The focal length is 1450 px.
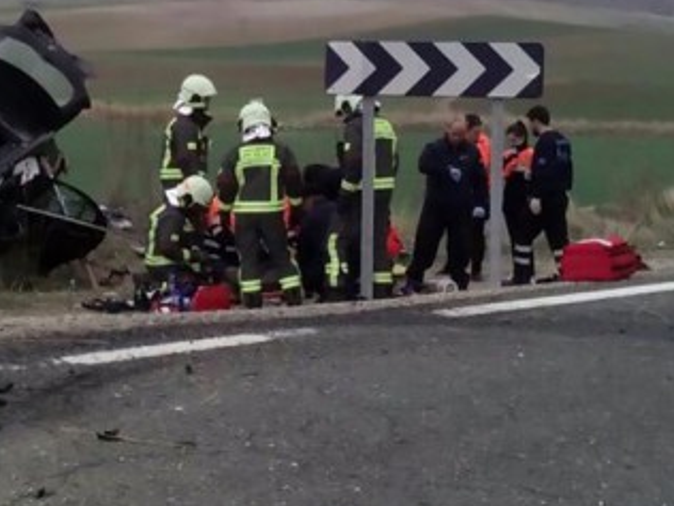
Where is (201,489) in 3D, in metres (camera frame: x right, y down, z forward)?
(-0.48, 0.83, 5.17)

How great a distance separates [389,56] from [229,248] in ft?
7.99

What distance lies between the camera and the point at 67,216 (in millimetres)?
11615

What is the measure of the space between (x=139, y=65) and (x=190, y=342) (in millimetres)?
15281

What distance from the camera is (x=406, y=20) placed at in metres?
28.2

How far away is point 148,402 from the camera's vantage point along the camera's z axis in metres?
6.20

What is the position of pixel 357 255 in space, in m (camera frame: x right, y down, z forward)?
(0.16, 0.01, 11.67)

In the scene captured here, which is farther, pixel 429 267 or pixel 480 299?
pixel 429 267

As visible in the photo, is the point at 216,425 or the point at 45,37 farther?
the point at 45,37

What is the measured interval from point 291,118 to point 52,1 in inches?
284

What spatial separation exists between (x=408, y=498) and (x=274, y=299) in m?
6.00

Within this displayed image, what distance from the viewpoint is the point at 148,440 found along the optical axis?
5675mm

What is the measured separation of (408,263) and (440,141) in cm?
176

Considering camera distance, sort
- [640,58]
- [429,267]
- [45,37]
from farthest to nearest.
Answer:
[640,58] > [429,267] > [45,37]

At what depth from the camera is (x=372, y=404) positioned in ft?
21.0

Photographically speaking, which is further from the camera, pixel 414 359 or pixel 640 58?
pixel 640 58

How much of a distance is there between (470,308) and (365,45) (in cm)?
230

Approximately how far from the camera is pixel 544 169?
13.9 meters

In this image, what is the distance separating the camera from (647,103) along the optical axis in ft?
86.9

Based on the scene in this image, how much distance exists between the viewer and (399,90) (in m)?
10.4

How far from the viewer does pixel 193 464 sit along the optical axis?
17.9 ft

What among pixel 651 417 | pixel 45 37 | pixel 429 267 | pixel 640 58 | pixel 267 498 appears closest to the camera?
pixel 267 498

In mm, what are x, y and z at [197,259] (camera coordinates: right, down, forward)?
(-1109, 50, 11528)
